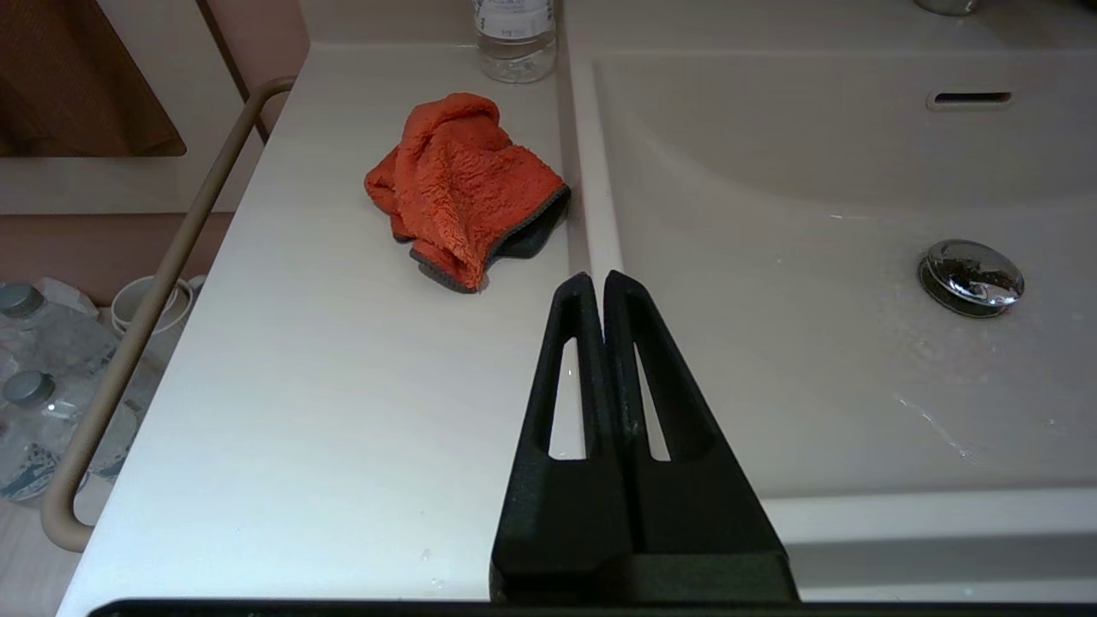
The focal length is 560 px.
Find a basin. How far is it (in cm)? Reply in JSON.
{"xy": [771, 256], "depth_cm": 42.5}
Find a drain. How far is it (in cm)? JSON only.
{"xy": [972, 276], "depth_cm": 41.3}
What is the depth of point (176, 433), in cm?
27.4
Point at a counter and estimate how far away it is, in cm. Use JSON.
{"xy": [342, 386], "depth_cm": 29.2}
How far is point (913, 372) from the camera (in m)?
0.369
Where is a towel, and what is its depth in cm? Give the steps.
Position in the image: (468, 188)
Edges: (403, 126), (521, 258)
Apparent size = sqrt((521 - 403)^2 + (258 - 126)^2) = 177 px
True size ≈ 10.2 cm
Depth = focal length * true size / apparent size = 560 * 10.2 / 177 = 32.3 cm
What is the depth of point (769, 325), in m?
0.381
